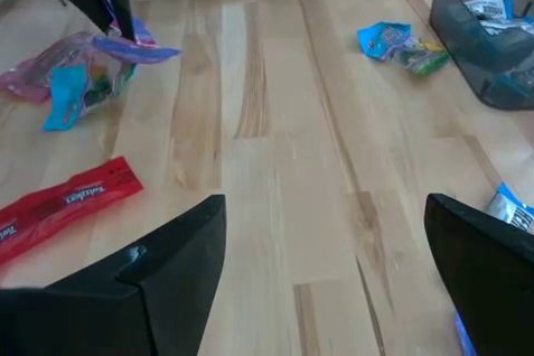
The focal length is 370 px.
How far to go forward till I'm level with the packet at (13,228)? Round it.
about 11 centimetres
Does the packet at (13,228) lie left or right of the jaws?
left
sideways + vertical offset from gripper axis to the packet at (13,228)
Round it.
left by 20 centimetres and down by 8 centimetres
